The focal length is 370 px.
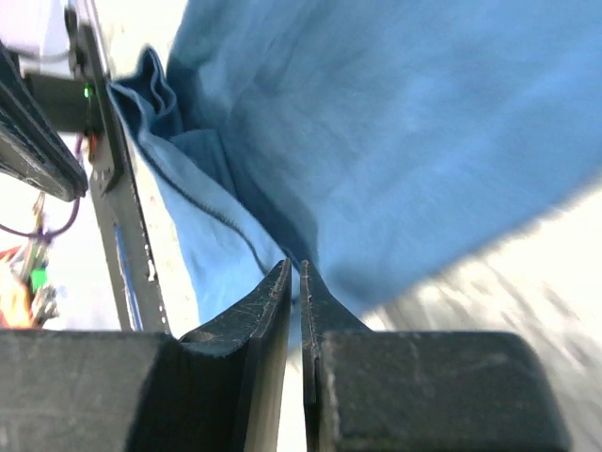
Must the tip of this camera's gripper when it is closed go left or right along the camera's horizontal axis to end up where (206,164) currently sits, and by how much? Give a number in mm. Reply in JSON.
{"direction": "left", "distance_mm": 56}

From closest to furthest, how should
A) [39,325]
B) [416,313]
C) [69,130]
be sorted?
1. [416,313]
2. [69,130]
3. [39,325]

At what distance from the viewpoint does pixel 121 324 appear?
1.367 ft

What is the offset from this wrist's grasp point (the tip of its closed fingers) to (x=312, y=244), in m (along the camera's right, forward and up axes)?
(0.007, 0.034, 0.008)

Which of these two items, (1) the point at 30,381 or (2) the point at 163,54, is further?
(2) the point at 163,54

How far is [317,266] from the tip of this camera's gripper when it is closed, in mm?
31

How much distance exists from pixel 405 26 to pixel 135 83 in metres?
0.176

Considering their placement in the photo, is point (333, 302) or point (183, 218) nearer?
point (333, 302)

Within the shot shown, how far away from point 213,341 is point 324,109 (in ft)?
0.429

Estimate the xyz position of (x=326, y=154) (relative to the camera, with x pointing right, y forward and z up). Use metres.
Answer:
(0.009, 0.175, 0.033)

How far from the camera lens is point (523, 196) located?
0.386ft

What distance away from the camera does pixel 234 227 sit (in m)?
0.188

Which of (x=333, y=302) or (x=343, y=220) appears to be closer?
(x=333, y=302)

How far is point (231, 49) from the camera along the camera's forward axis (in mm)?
222

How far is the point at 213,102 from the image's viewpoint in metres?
0.241

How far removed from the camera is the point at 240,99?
217 millimetres

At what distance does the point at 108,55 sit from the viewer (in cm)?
39.7

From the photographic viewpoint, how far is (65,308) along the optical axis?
0.652m

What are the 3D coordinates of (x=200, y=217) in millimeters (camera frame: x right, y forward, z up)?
(-57, 194, 4)

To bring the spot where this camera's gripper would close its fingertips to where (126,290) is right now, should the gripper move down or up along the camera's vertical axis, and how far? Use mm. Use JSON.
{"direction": "down", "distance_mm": 52}

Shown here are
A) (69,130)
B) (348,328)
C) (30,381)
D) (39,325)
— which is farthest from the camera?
(39,325)

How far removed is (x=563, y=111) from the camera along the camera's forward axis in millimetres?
108

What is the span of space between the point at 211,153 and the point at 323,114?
8.4 cm

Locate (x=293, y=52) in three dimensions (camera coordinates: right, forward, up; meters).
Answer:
(-0.007, 0.185, 0.086)

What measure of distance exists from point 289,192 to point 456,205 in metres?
0.089

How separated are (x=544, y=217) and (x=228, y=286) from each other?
0.146 m

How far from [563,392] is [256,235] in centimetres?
13.3
